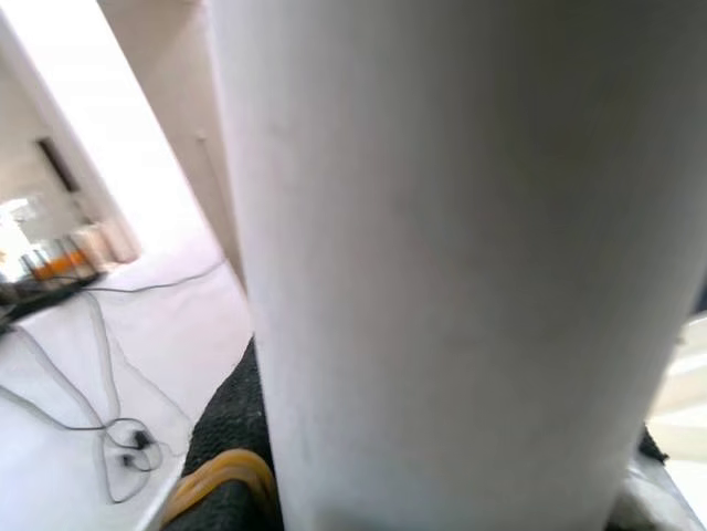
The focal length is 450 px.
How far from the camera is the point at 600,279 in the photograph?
4.8 centimetres

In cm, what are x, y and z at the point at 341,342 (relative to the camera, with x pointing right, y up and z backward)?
(-0.1, -1.0, -5.4)

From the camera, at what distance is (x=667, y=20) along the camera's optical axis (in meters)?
0.04

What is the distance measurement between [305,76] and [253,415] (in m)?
0.05

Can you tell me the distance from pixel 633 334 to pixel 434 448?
0.03 meters

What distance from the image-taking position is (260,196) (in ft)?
0.17

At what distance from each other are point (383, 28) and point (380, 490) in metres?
0.06

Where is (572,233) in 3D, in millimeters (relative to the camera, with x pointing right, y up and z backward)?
(23, 2, -46)

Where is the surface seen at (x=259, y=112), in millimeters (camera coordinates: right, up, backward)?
(-10, 16, -49)

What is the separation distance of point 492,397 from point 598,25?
4.0 cm

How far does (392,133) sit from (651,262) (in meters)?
0.03

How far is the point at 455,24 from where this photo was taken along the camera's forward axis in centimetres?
4.0

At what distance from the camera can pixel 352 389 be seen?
56 mm

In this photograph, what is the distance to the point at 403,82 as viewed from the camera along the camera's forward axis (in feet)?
0.14

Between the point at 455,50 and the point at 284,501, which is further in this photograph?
the point at 284,501

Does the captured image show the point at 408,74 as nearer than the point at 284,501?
Yes

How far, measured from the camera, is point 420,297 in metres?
0.05

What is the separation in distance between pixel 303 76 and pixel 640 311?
4.6 cm

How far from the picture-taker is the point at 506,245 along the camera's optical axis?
4.6 centimetres

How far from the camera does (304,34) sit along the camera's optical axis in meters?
0.04
